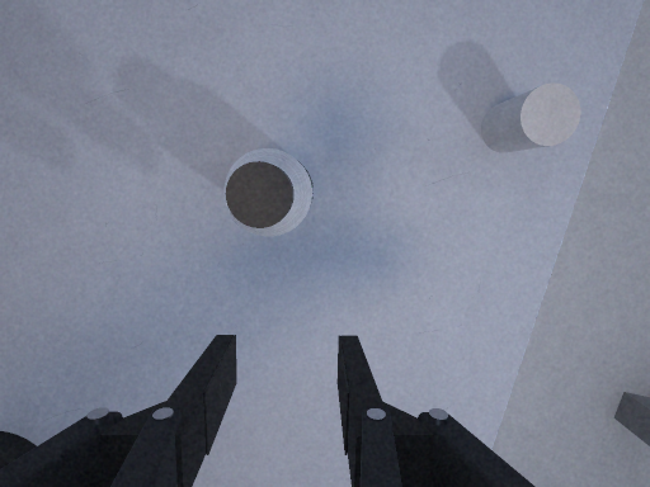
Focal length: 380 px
the bottle @ 268,192 z distance from camera ... 6.7 inches.
the surface at 192,152 to the cylinder @ 532,119 depth separation ... 2.0 inches.
depth at the surface at 179,162 ... 10.4 inches.
